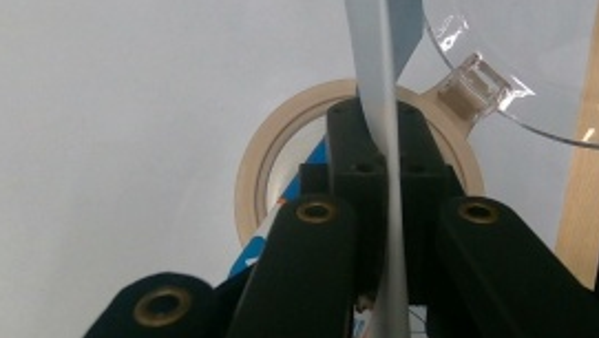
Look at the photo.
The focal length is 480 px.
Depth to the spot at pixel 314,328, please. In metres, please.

Around 0.06 metres

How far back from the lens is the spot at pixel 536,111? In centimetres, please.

Around 13 centimetres

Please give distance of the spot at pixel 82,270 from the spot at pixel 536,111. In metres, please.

Around 0.21 metres

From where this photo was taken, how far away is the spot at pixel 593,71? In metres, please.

Around 0.26 metres

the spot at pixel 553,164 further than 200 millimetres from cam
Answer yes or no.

Yes

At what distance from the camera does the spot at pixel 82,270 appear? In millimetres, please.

Around 236 millimetres

